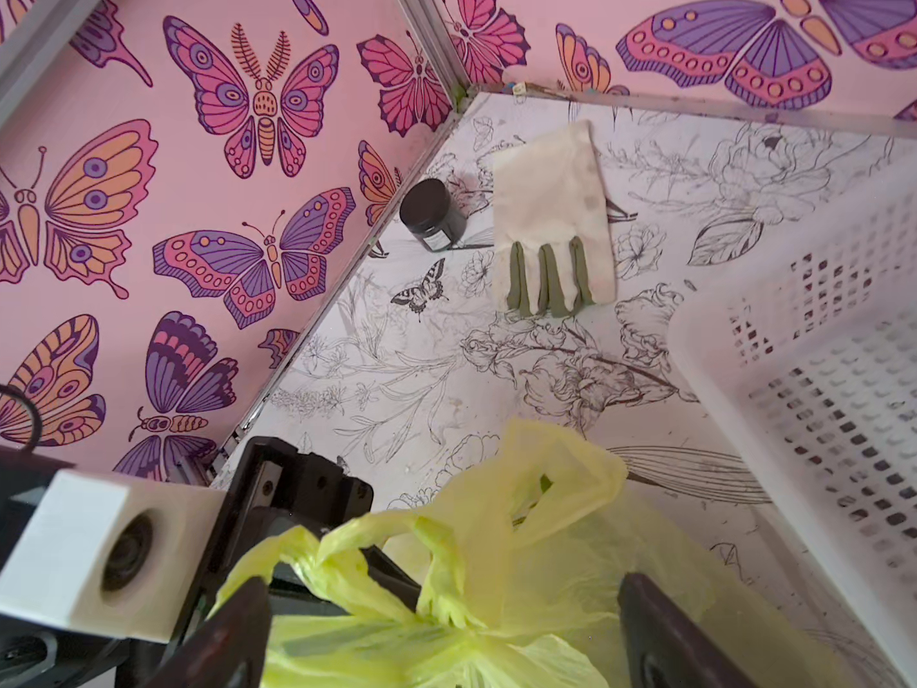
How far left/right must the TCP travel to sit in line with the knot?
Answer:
Taken left-right from the claw, the knot is located 0.2 inches to the right.
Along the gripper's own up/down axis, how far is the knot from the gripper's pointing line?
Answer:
The vertical component of the knot's offset from the gripper axis, in the wrist image, is 1.6 inches down.
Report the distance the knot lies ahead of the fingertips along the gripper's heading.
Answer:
The approach depth from the fingertips to the knot is about 0.9 inches.
